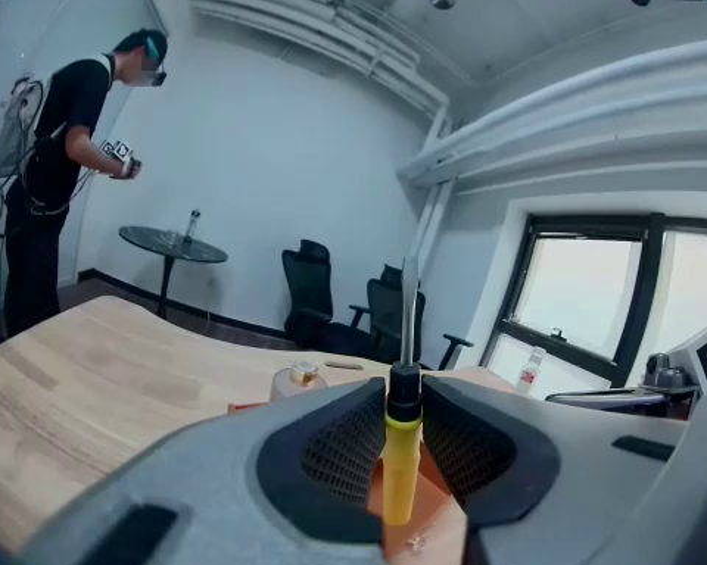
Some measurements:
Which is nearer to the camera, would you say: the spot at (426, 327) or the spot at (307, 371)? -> The spot at (307, 371).
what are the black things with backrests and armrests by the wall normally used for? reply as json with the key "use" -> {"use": "sitting"}
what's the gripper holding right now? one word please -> screwdriver
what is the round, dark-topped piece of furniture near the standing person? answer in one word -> table
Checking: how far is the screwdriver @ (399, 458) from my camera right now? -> 0.3 ft.
